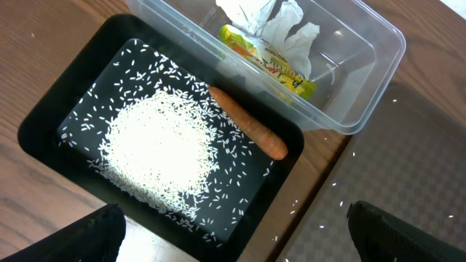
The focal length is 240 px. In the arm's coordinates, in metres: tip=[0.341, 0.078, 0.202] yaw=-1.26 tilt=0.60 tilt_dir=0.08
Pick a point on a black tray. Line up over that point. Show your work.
Black tray: at (51, 116)
Going straight down, the gripper lands at: (208, 178)
Gap right in the image ~ -0.181 m
Gap up in the image ~ 0.070 m
Image right, in the arm's axes = (cos(yaw), sin(yaw)) = (cos(-1.26), sin(-1.26)) = (0.306, -0.952)
Image up, in the arm's axes = (-sin(yaw), cos(yaw)) = (0.952, 0.306)
Move = gap right * image right + gap up * image up = -0.181 * (0.306, -0.952) + 0.070 * (0.952, 0.306) = (0.011, 0.194) m
New position = tip + move = (0.341, 0.078) + (0.011, 0.194) = (0.352, 0.272) m
Length of the move = sqrt(0.011**2 + 0.194**2) = 0.194 m
Lined up before moving (within 0.02 m)? 0.194 >= 0.02, so no
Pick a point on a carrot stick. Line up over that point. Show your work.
Carrot stick: at (261, 135)
Going straight down, the gripper lands at: (208, 178)
Gap right in the image ~ 0.062 m
Gap up in the image ~ 0.053 m
Image right, in the arm's axes = (cos(yaw), sin(yaw)) = (cos(-1.26), sin(-1.26)) = (0.306, -0.952)
Image up, in the arm's axes = (-sin(yaw), cos(yaw)) = (0.952, 0.306)
Move = gap right * image right + gap up * image up = 0.062 * (0.306, -0.952) + 0.053 * (0.952, 0.306) = (0.069, -0.043) m
New position = tip + move = (0.341, 0.078) + (0.069, -0.043) = (0.410, 0.035) m
Length of the move = sqrt(0.069**2 + (-0.043)**2) = 0.081 m
Lined up before moving (within 0.02 m)? 0.081 >= 0.02, so no
